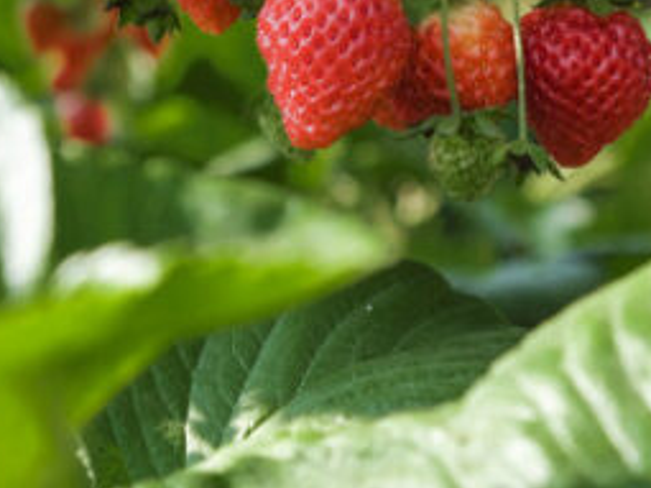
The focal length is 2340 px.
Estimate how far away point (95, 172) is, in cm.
40.4
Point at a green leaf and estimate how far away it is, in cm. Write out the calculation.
Position in the image: (302, 371)
Endpoints: (88, 443), (491, 310)
Size in pixels = √((491 − 88)² + (443 − 310)²) = 424 px
True size ≈ 9.7 cm
Distance from the camera = focal length × true size ÷ size in pixels = 2340 × 9.7 ÷ 424 = 53.5 cm
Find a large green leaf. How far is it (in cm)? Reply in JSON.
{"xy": [167, 274], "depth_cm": 35.6}
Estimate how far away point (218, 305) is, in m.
0.366
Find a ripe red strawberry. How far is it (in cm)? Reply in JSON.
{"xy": [330, 49], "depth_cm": 50.1}
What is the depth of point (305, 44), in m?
0.506
